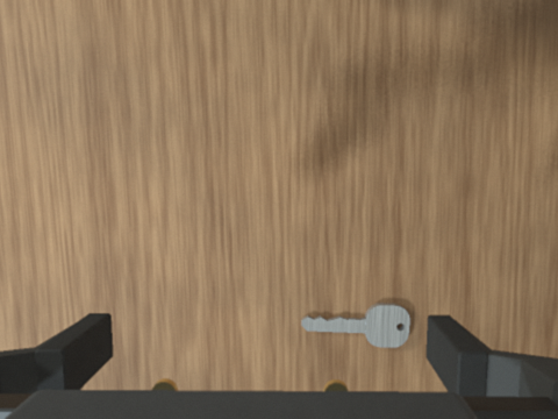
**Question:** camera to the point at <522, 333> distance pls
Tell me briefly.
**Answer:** Seen from the camera, the point at <522, 333> lies at a depth of 19.3 cm.

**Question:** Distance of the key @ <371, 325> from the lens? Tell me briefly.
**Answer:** The key @ <371, 325> sits 19.3 cm from the camera.

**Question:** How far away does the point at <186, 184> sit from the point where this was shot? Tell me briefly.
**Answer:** The camera is separated from the point at <186, 184> by 19.4 cm.

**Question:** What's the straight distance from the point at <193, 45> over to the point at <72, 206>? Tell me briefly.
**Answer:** Between the point at <193, 45> and the point at <72, 206>, the distance is 9.5 cm.

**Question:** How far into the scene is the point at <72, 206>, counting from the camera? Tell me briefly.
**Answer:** The camera is separated from the point at <72, 206> by 19.8 cm.

